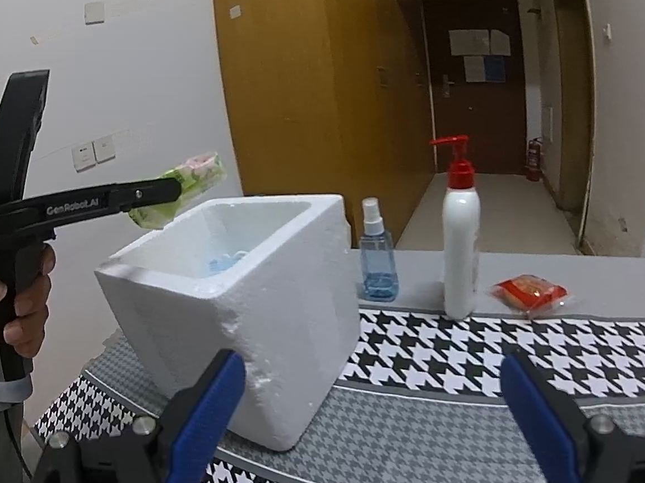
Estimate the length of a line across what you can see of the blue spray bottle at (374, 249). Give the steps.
True span ≈ 4.1 cm
Endpoints: (360, 249), (393, 249)
Span in pixels = 393 - 360 = 33 px
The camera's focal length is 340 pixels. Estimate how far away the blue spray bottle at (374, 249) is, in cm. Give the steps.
Depth = focal length × true span / span in pixels = 340 × 4.1 / 33 = 42.2 cm
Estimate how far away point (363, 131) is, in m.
1.617
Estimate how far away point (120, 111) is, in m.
0.906
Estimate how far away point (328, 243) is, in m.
0.288
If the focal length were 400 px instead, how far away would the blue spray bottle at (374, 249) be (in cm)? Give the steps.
Depth = focal length × true span / span in pixels = 400 × 4.1 / 33 = 49.7 cm
